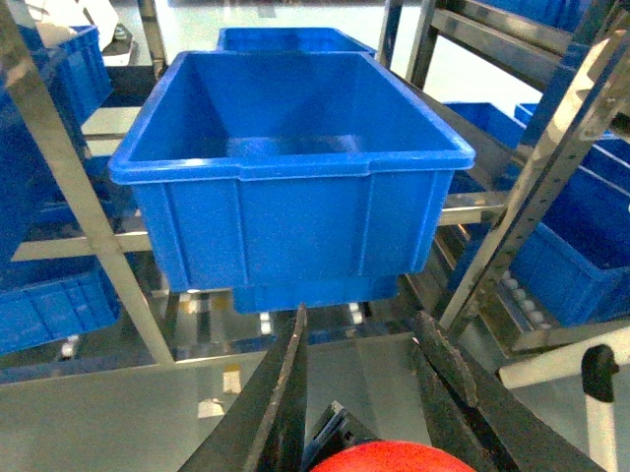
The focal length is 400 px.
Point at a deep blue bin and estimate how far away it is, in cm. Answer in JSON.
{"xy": [295, 186], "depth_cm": 38.4}
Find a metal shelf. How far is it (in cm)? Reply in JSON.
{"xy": [78, 197], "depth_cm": 48.7}
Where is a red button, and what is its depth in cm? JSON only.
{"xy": [388, 458], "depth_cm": 6.3}
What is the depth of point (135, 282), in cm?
62.9
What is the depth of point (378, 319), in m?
1.191
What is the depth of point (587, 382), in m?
0.741
